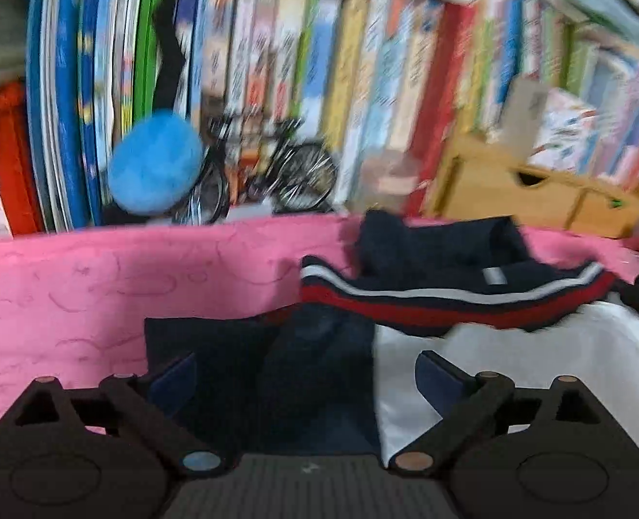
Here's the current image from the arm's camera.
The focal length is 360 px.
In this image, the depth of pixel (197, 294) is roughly 22.8 centimetres.
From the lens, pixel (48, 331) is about 17.4 centimetres away.
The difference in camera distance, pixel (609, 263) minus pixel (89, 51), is 20.8 centimetres.
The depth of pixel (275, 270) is 25.9 centimetres.
